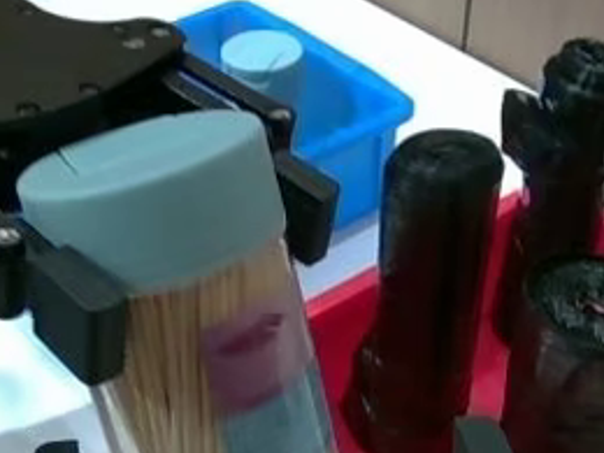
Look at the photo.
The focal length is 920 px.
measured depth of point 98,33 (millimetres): 222
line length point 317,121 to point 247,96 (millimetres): 381
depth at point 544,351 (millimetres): 276
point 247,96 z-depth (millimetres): 218
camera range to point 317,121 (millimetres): 596
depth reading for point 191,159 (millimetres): 162
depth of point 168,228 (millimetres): 160
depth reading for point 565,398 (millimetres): 279
